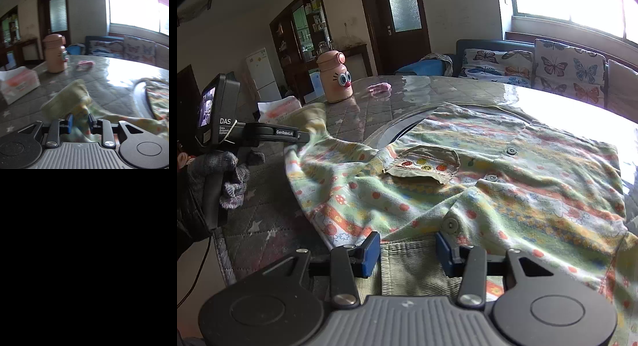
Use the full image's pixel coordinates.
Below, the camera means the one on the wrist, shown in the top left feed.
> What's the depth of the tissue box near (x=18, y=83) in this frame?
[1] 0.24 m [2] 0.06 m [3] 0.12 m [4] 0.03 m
[1]
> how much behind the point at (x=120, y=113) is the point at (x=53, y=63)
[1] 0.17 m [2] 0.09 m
[1]
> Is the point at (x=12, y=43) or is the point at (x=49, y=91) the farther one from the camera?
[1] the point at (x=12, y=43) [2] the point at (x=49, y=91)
[1]
